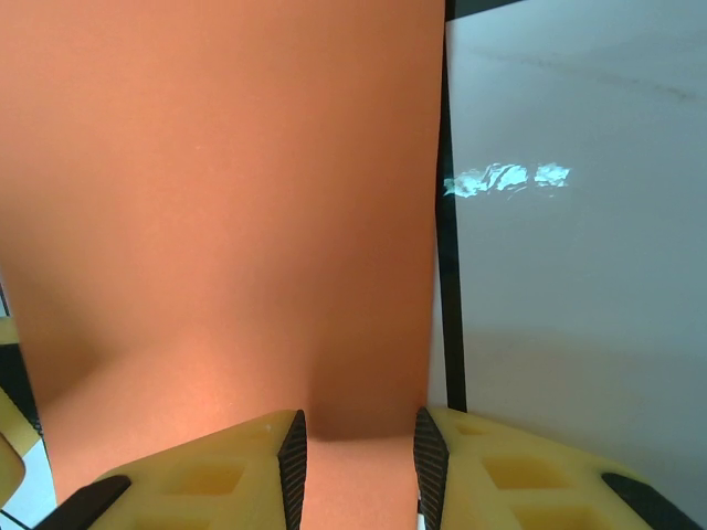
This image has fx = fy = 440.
What's farther from the viewpoint: the spot at column 179, row 216 or the spot at column 470, row 203?
a. the spot at column 470, row 203
b. the spot at column 179, row 216

b

What's farther from the viewpoint: the spot at column 315, row 394 or the spot at column 591, row 448?
a. the spot at column 591, row 448
b. the spot at column 315, row 394

b

What's farther from the viewpoint: the spot at column 54, row 63 or the spot at column 410, row 59?
a. the spot at column 410, row 59
b. the spot at column 54, row 63

b

What depth does the camera see the spot at column 337, row 330 at?
a. 89 millimeters
b. 158 millimeters
c. 29 millimeters
d. 51 millimeters

a

